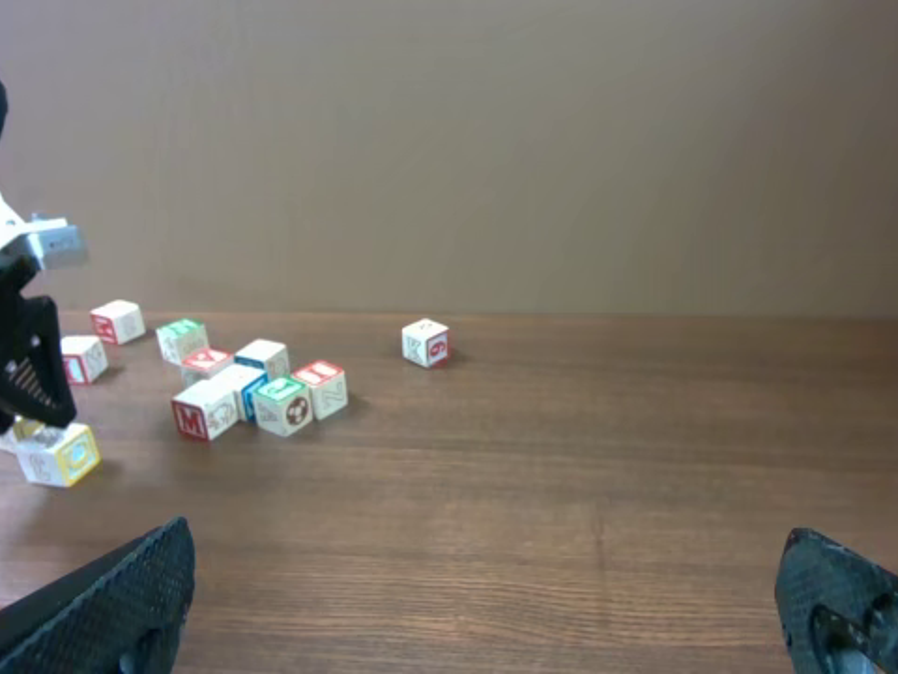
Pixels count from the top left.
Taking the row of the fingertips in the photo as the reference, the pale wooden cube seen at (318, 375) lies above it.
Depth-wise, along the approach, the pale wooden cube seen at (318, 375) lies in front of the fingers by 0.330 m.
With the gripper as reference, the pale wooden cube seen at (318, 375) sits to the left.
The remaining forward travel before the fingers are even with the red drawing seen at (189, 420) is 0.291 m.
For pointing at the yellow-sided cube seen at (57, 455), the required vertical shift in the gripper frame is down.
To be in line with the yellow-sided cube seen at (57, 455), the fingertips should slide 0.269 m left.
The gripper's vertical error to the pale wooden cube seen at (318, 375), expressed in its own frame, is 0.146 m down.
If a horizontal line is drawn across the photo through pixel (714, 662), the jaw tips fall above it.
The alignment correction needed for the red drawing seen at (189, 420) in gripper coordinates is 0.212 m left and 0.162 m down.
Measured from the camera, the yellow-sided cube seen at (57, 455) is 0.375 m away.
